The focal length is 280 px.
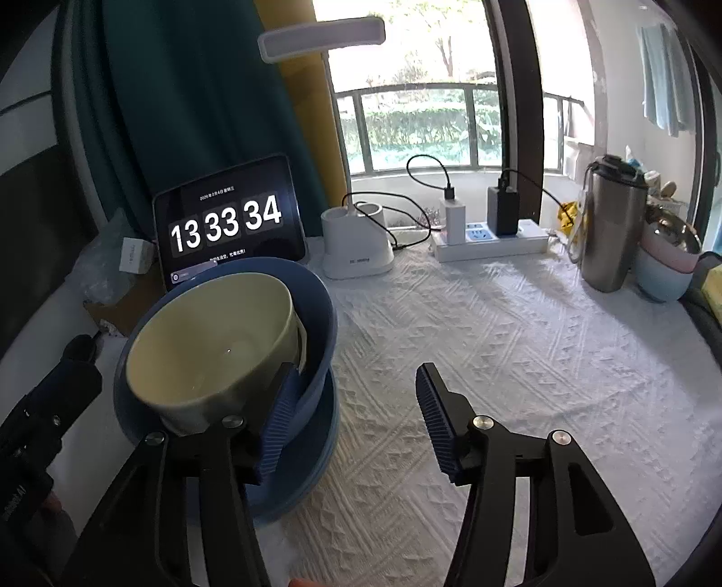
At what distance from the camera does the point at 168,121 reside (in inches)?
12.38

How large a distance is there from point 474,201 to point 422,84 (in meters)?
0.882

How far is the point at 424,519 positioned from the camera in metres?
0.134

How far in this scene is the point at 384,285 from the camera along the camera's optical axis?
1.148 feet

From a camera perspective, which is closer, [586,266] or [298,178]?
[586,266]

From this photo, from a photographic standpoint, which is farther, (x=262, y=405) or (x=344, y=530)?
(x=344, y=530)

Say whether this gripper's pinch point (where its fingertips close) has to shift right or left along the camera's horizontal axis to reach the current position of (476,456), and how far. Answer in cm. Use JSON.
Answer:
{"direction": "right", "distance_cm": 3.4}

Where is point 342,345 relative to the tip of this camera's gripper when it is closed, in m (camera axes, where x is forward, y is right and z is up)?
(0.149, -0.016, -0.015)

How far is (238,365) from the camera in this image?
0.582 ft

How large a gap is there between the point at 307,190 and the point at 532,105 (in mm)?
444

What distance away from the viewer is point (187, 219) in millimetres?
372

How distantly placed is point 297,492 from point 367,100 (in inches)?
78.08

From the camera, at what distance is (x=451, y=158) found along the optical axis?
1736mm

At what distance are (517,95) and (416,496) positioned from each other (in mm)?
587

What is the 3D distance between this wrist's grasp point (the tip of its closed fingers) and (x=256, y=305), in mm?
93

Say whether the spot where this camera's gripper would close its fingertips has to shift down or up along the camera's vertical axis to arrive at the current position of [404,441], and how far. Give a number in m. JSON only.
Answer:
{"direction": "down", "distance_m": 0.074}

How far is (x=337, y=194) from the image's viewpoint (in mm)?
428

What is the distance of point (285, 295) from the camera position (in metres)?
0.159

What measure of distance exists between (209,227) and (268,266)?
0.251 meters

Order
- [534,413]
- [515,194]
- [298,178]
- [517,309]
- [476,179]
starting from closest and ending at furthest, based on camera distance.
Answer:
[534,413] → [517,309] → [515,194] → [298,178] → [476,179]

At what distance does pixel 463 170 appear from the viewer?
1760mm

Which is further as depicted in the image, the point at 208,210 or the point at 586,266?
the point at 208,210

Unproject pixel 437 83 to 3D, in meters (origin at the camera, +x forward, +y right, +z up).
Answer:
(1.400, 0.537, 1.410)

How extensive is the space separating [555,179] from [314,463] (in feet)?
7.267

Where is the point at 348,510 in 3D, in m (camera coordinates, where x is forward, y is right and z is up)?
(0.147, -0.006, -0.146)

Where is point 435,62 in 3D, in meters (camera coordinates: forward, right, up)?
(1.304, 0.519, 1.543)

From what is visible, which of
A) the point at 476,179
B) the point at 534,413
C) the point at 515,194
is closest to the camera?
the point at 534,413
